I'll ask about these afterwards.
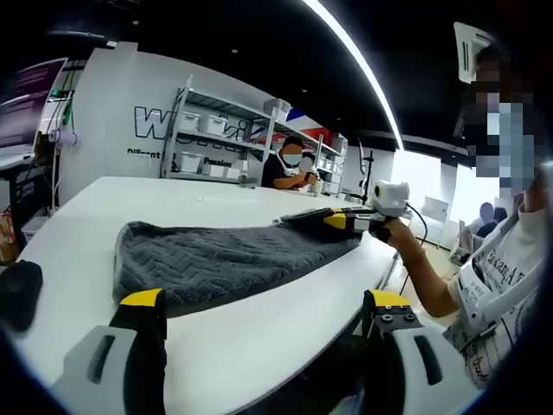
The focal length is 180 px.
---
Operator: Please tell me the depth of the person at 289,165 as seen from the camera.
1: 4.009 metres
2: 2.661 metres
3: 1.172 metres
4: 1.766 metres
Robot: 4: 1.766 metres
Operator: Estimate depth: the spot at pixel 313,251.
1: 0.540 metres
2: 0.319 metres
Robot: 2: 0.319 metres
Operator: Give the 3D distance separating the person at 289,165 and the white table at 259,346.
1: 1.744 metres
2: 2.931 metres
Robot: 1: 1.744 metres
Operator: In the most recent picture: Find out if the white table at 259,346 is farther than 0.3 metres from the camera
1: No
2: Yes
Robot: 1: No
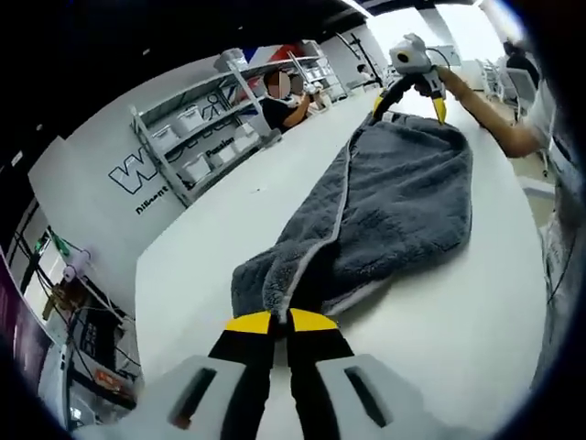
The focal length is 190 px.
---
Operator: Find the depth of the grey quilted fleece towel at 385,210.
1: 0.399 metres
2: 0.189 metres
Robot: 2: 0.189 metres
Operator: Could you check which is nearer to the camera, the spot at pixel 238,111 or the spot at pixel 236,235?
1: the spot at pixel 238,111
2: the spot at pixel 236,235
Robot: 2: the spot at pixel 236,235
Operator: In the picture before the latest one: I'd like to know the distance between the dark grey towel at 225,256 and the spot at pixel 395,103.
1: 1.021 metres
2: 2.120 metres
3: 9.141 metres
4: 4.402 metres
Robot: 4: 4.402 metres
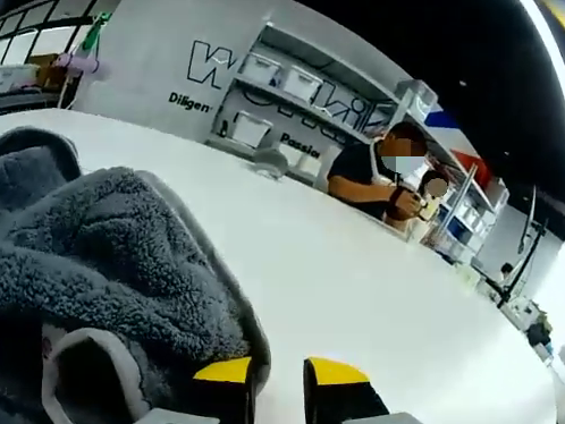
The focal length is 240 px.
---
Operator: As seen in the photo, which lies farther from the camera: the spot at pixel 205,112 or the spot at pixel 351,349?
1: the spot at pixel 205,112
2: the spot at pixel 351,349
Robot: 1: the spot at pixel 205,112
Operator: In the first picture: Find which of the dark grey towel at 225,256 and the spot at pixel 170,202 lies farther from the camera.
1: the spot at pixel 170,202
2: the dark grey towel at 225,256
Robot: 1: the spot at pixel 170,202
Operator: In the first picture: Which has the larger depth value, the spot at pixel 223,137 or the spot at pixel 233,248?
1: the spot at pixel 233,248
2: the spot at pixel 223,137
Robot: 2: the spot at pixel 223,137
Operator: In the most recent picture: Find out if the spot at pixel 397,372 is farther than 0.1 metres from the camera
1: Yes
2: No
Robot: 1: Yes
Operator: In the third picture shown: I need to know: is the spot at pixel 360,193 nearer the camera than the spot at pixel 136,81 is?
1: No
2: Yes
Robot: 2: Yes
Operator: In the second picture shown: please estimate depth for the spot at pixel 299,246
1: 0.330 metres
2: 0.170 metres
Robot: 2: 0.170 metres
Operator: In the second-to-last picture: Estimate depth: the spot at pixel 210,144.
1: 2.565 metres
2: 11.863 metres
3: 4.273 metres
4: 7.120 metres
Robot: 1: 2.565 metres
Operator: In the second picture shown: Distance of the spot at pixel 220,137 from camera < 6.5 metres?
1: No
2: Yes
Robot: 2: Yes
